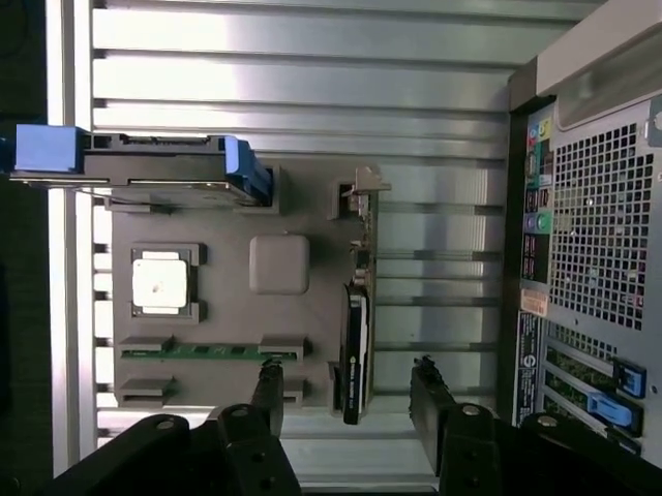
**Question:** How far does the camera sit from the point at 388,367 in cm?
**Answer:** ~35.2 cm

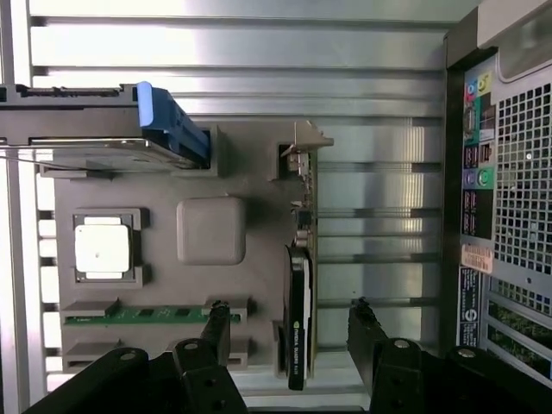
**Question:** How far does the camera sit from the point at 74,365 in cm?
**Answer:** ~26.8 cm

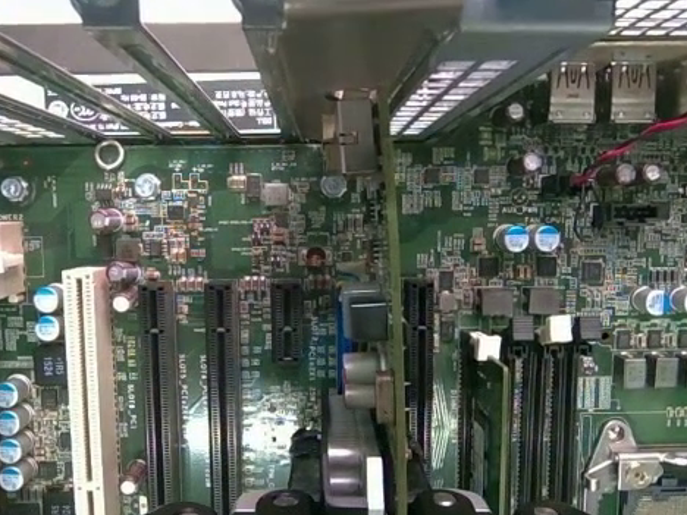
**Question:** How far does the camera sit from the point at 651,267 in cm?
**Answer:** ~19.0 cm

